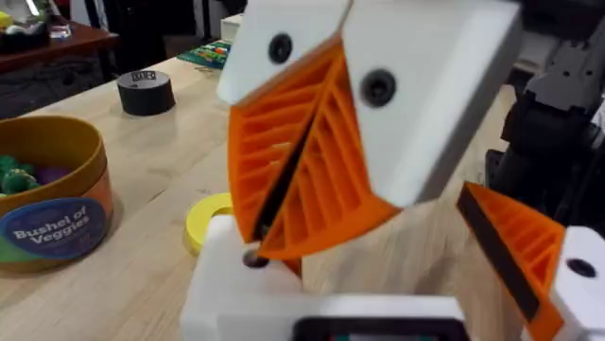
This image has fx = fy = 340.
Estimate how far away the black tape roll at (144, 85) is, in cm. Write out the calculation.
Actual span ≈ 8.2 cm
Edge pixels: (120, 97), (171, 87)
Span in pixels = sqrt((171 - 120)^2 + (97 - 87)^2) = 52 px
Depth = focal length * actual span / span in pixels = 340 * 8.2 / 52 = 53.6 cm
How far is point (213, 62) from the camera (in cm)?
79.6
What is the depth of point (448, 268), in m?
0.363
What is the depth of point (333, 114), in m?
0.129
